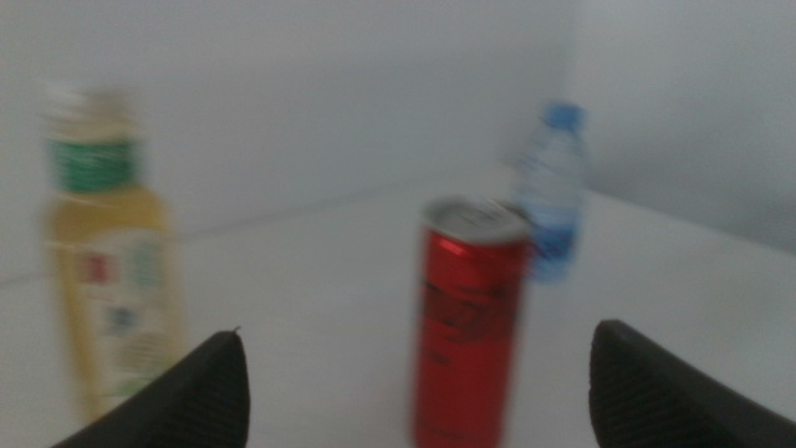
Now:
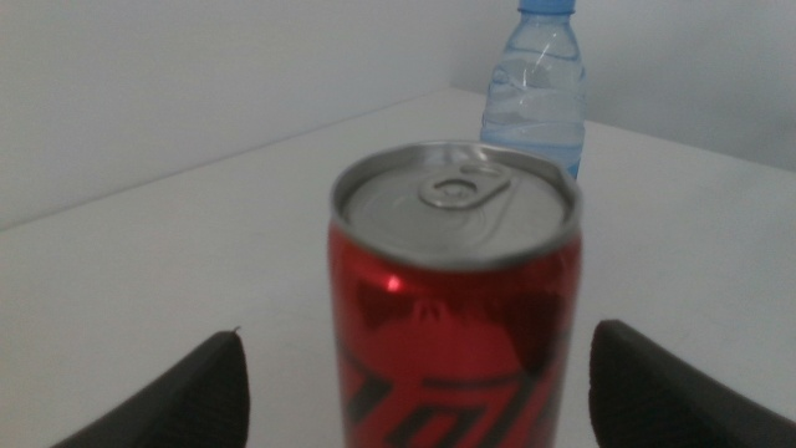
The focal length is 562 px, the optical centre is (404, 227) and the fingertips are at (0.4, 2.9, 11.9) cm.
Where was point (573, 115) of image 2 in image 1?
[575, 190]
